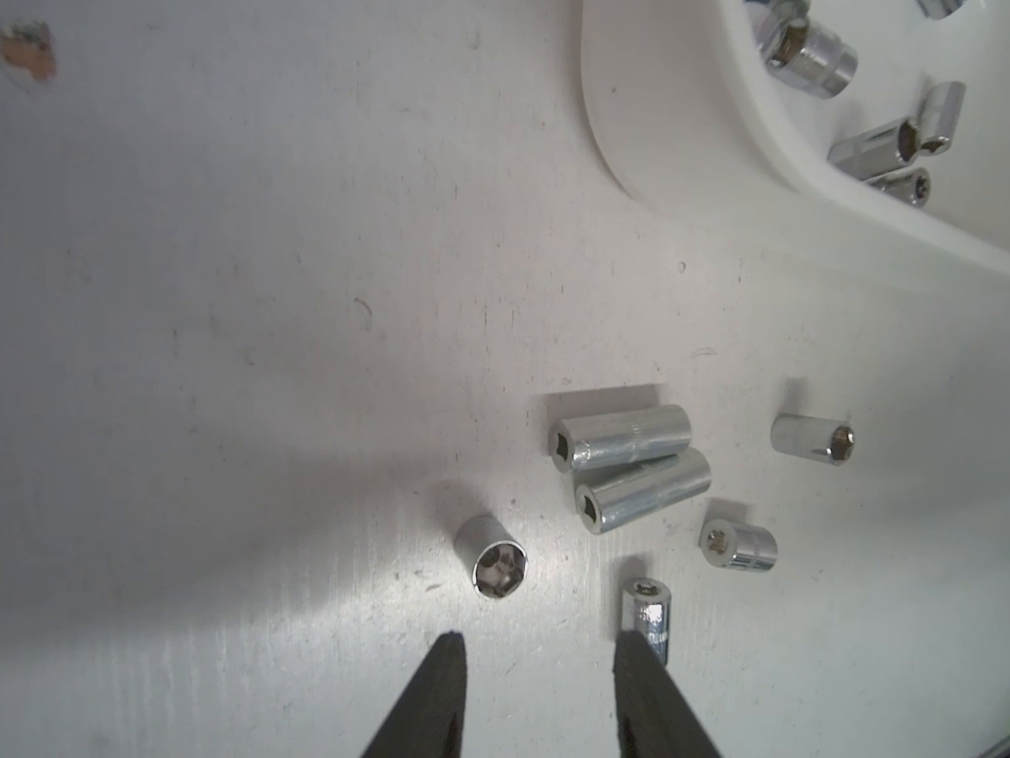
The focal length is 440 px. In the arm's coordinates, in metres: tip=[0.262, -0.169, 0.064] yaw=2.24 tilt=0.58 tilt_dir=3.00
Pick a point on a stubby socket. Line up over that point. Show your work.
Stubby socket: pixel (496, 557)
Where the gripper would land: (455, 557)
Error right in the image: about 0.011 m
Error up in the image: about 0.000 m
Image right, in the arm's axes = (cos(yaw), sin(yaw)) = (cos(2.24), sin(2.24)) = (-0.620, 0.784)
Image up, in the arm's axes = (-sin(yaw), cos(yaw)) = (-0.784, -0.620)
Move = error right * image right + error up * image up = 0.011 * (-0.620, 0.784) + 0.000 * (-0.784, -0.620) = (-0.007, 0.009) m
Target = tip + move = (0.262, -0.169) + (-0.007, 0.009) = (0.255, -0.160) m
Length of the move = sqrt((-0.007)^2 + 0.009^2) = 0.011 m
Lined up already (within 0.02 m)? 0.011 < 0.02, so yes
